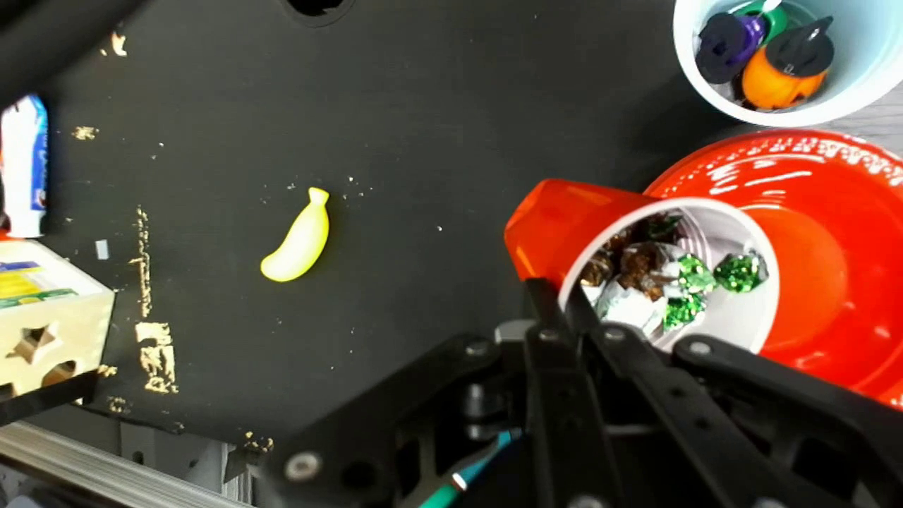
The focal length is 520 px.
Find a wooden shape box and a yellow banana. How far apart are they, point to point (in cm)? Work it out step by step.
Wooden shape box: at (57, 317), depth ≈ 51.6 cm
Yellow banana: at (300, 243), depth ≈ 43.7 cm
Gap in the image plane ≈ 27.6 cm
Depth gap = 51.6 - 43.7 = 7.9 cm
Distance = sqrt(gap in the image plane^2 + depth gap^2) = sqrt(27.6^2 + 7.9^2) = 28.7 cm
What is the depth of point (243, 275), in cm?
49.7
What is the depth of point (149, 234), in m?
0.534
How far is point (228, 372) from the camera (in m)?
0.521
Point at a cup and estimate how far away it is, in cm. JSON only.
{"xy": [558, 218], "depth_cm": 19.3}
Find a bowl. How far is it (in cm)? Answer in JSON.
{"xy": [870, 261], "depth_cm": 30.7}
